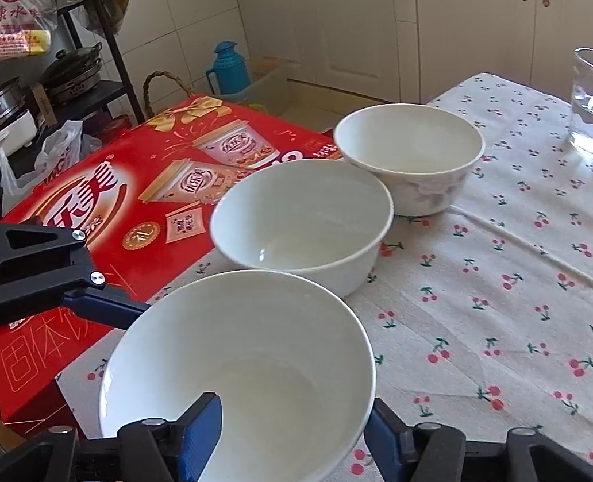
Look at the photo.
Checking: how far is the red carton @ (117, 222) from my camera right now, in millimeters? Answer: Around 420 mm
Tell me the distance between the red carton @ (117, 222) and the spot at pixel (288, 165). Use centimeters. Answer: Around 22.3 cm
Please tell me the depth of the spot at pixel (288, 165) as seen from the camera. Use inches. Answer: Around 11.5 in
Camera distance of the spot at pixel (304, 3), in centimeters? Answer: Around 142.3 cm
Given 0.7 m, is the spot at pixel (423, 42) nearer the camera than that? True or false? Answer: False
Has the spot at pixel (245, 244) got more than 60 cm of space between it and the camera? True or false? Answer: False
